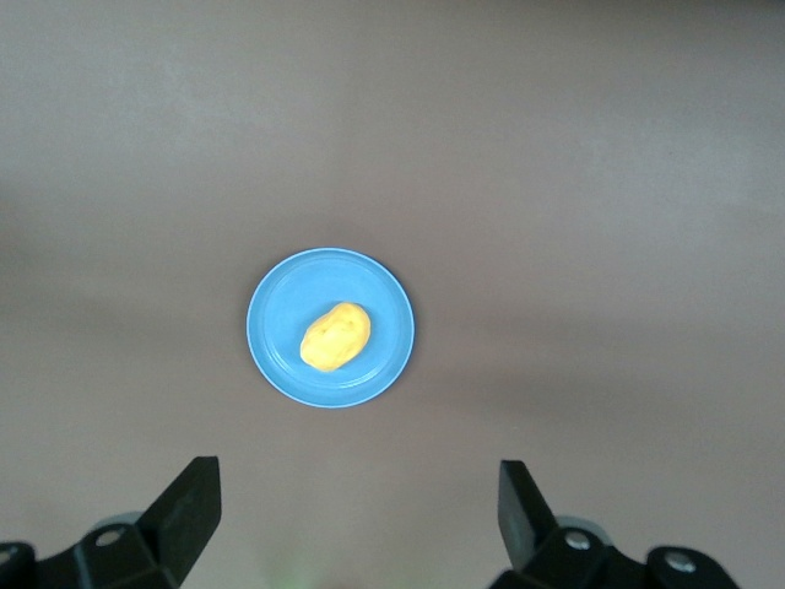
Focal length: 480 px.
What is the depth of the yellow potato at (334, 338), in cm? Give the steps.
Real span ~ 8.8 cm
Edge pixels: (309, 364), (363, 310)
Apparent span = sqrt((363 - 309)**2 + (364 - 310)**2) = 76 px
Depth = focal length * real span / apparent span = 480 * 8.8 / 76 = 55.6 cm
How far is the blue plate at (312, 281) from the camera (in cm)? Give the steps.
Real span ~ 19.7 cm
Edge pixels: (272, 269), (388, 386)
Apparent span = sqrt((388 - 272)**2 + (386 - 269)**2) = 165 px
Depth = focal length * real span / apparent span = 480 * 19.7 / 165 = 57.3 cm
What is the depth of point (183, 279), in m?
0.57
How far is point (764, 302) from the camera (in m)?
0.59
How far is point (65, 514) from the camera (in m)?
0.64
